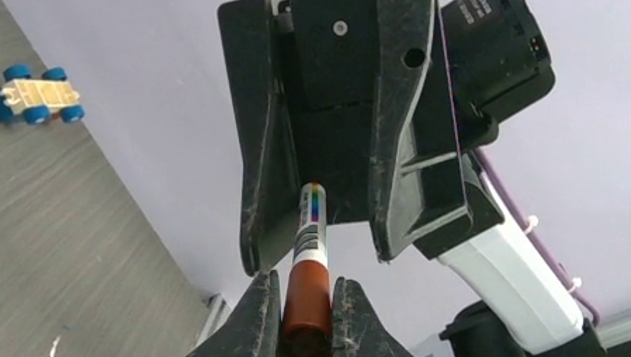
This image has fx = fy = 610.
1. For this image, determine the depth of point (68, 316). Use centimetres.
61.5 cm
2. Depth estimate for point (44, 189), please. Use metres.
0.673 m
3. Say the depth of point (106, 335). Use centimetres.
65.5 cm
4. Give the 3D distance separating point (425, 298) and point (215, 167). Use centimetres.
36.4 cm
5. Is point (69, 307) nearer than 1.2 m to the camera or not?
yes
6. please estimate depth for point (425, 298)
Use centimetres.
90.2 cm
